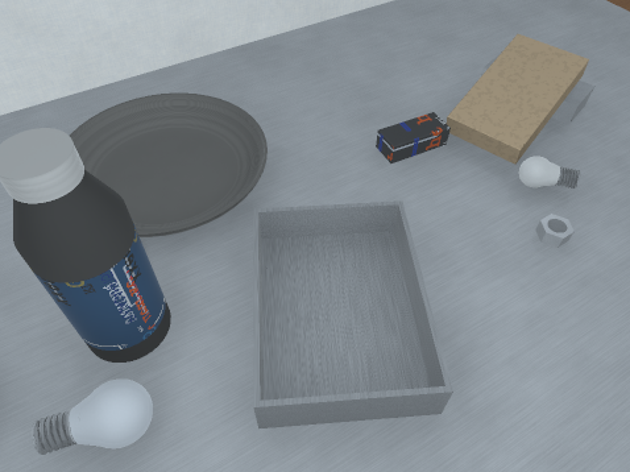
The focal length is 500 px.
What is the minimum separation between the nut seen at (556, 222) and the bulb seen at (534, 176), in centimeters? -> 2.9 centimetres
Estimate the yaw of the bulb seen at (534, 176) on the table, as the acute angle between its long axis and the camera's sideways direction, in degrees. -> 16 deg
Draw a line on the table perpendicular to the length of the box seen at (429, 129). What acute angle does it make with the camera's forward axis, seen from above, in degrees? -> 27 deg
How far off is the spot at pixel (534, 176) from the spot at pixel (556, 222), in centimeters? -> 3.8 centimetres
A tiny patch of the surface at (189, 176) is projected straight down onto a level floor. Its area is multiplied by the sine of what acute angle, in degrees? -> 90 deg
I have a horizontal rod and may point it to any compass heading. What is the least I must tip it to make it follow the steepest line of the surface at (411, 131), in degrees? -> 1 deg
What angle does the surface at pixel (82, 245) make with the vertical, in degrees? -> 23 deg
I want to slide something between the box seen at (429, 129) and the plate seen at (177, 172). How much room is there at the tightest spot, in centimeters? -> 8.7 centimetres
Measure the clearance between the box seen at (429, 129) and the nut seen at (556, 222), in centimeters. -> 10.1 centimetres
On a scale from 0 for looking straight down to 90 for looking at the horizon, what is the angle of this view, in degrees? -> 40 deg
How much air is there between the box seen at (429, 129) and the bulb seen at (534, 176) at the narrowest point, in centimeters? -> 6.0 centimetres
